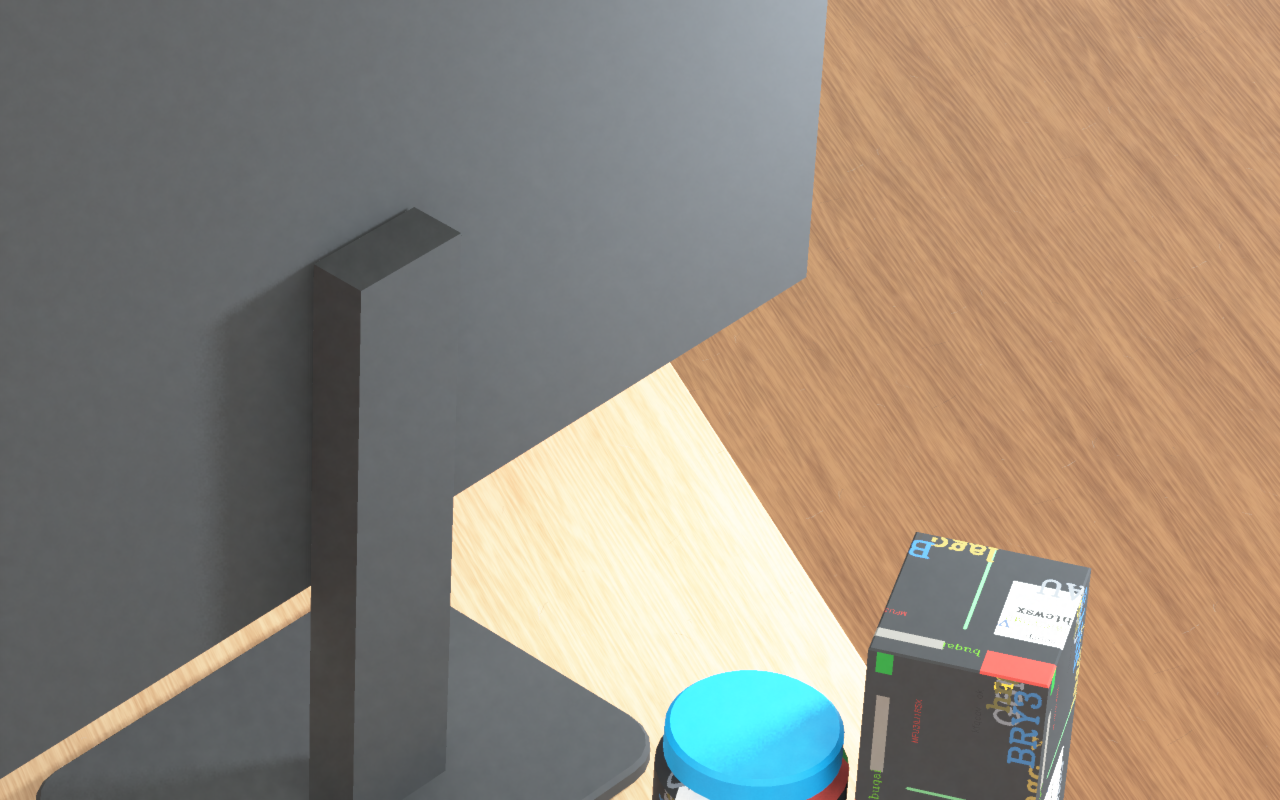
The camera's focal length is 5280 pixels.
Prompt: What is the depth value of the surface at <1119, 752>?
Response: 3.58 meters.

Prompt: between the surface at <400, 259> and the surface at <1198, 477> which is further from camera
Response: The surface at <1198, 477>.

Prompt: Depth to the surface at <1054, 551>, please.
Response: 3.76 meters.

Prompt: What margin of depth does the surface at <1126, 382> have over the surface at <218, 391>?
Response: 1.93 meters.

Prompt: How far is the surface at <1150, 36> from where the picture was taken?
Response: 4.32 meters.

